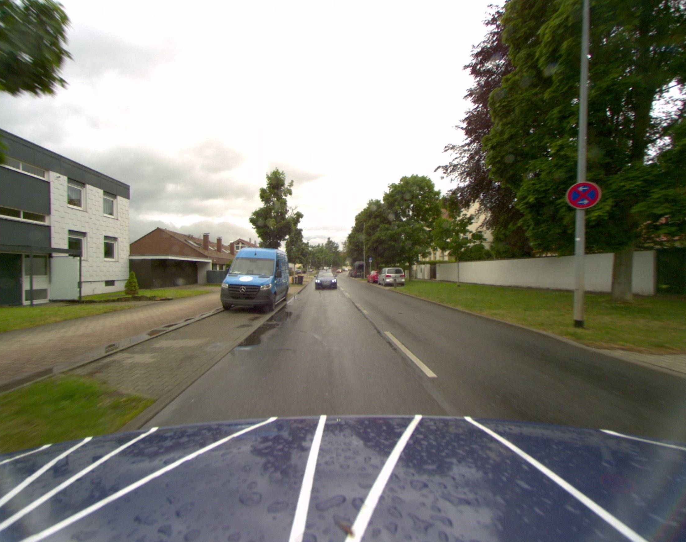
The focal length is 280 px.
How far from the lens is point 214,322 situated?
8888 millimetres

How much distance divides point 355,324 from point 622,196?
7.43 m

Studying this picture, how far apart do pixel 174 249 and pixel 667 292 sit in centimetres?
3752

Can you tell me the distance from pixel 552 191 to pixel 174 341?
11.0 meters

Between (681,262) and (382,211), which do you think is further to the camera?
(382,211)

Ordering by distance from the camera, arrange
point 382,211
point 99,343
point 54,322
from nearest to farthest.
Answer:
point 99,343 → point 54,322 → point 382,211

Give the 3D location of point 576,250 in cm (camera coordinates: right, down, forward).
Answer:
(733, -63, 946)

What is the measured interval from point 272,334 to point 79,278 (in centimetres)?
1425

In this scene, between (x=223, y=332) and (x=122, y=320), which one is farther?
(x=122, y=320)

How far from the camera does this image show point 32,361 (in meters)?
4.54

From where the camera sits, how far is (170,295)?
15.4 meters

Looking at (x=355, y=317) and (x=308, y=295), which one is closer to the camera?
(x=355, y=317)

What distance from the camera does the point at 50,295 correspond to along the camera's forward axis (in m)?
12.7

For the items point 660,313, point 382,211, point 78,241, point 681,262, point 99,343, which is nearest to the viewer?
point 99,343

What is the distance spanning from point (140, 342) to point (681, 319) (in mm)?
13704

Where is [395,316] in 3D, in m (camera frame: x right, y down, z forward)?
(1.85, 1.62, 10.25)

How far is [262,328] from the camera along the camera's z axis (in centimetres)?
823

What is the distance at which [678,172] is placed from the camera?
7003 millimetres

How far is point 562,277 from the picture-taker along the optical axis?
1692 centimetres

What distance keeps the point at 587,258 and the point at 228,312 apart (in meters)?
17.8

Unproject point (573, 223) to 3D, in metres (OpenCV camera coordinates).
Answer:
(6.24, -1.29, 8.17)

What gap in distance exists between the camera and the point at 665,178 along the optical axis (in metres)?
7.57

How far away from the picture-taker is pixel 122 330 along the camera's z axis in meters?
7.01
